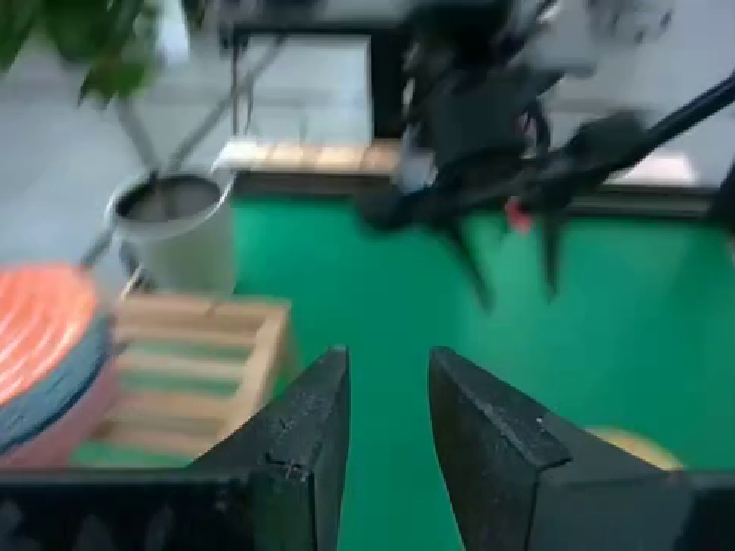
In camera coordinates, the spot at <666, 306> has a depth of 0.576 m.
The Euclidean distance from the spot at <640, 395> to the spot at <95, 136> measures 3.132 m.
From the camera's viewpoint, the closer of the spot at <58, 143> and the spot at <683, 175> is the spot at <683, 175>.
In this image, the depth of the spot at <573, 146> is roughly 0.313 m.
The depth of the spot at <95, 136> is 2.830 m.
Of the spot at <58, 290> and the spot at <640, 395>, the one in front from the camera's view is the spot at <58, 290>.
